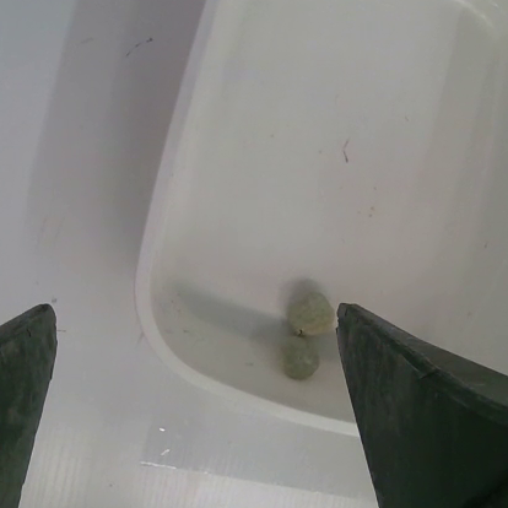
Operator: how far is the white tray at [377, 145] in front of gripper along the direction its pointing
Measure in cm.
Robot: Measured along the approach axis, the fingertips are short of the white tray at [377, 145] by 22.1 cm.
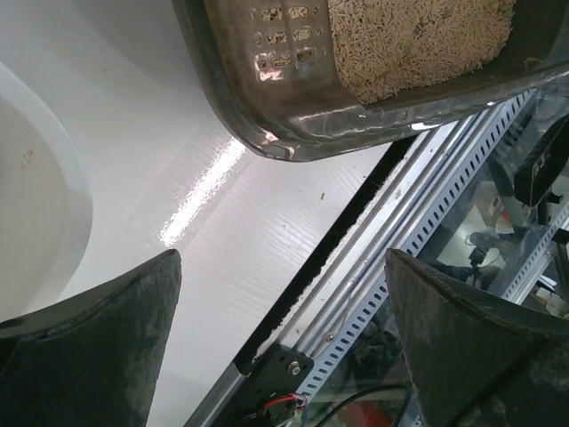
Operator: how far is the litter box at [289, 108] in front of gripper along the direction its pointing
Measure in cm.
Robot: Measured along the approach axis, the fingertips are short of the litter box at [289, 108] by 6.8 cm.
